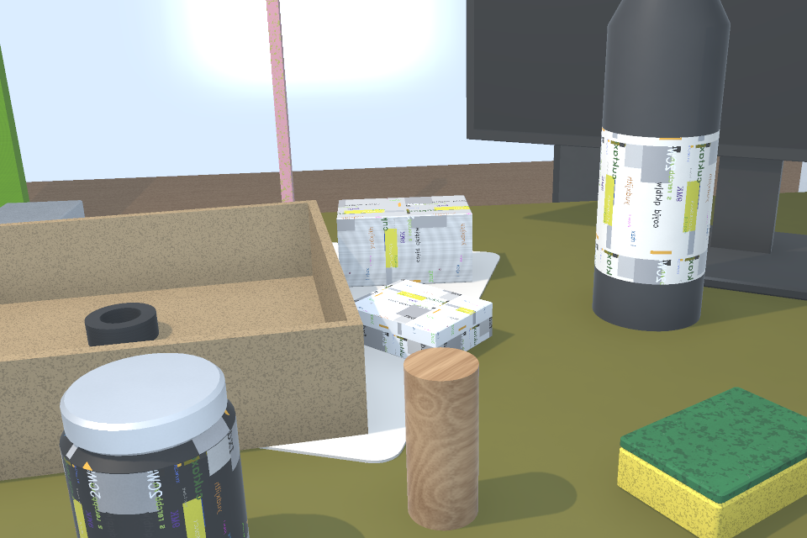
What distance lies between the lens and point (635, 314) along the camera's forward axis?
25.62 inches

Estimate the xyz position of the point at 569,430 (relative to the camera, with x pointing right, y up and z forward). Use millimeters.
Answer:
(104, -102, 514)

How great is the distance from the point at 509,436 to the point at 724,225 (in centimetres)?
41.0

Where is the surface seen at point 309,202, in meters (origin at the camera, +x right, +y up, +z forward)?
(-0.087, 0.062, 0.758)

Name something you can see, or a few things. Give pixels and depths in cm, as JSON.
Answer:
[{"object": "box", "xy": [422, 319], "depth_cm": 60.8}]

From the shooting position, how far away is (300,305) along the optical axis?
710mm

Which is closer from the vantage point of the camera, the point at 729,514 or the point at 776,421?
the point at 729,514

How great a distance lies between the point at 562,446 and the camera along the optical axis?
497 mm

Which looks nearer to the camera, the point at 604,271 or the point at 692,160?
the point at 692,160

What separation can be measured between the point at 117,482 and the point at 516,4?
0.641m

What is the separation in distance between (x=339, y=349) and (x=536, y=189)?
413.2 cm

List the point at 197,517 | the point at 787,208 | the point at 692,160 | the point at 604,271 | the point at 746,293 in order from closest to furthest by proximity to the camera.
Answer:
the point at 197,517 → the point at 692,160 → the point at 604,271 → the point at 746,293 → the point at 787,208

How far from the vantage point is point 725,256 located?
0.784 metres

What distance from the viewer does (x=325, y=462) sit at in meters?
0.487

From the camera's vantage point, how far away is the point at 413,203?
2.551ft

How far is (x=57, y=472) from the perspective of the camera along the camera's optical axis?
1.578 feet

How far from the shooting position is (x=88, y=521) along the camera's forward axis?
346 millimetres

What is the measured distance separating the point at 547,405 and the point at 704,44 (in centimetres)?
27.8
